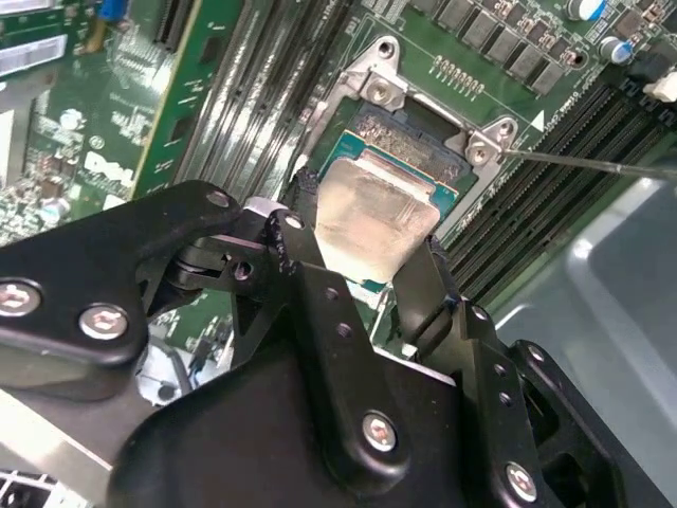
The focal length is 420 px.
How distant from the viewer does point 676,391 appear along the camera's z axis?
0.132 metres

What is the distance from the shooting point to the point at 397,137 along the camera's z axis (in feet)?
0.533

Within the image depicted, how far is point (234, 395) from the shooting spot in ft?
0.209

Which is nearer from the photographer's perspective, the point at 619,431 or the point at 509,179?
the point at 619,431

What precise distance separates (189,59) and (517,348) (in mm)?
126

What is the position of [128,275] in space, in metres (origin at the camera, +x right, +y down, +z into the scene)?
(-0.035, 0.004, 0.070)

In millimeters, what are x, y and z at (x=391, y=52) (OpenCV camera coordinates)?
(20, -71, 148)

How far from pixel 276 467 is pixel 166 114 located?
115mm

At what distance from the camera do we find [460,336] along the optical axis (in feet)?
0.351

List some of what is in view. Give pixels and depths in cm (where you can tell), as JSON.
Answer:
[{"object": "thin metal lever", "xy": [588, 163]}, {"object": "cpu", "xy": [376, 217], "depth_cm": 14.3}]

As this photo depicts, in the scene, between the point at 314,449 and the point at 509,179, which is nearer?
the point at 314,449

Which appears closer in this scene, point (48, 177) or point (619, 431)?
point (619, 431)

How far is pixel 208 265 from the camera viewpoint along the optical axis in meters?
0.101

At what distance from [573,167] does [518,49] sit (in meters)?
0.055

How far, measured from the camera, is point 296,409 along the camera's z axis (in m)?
0.067

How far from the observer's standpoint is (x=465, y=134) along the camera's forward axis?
0.162m

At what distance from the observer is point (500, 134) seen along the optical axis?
0.164 m

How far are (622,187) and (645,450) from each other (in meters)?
0.104
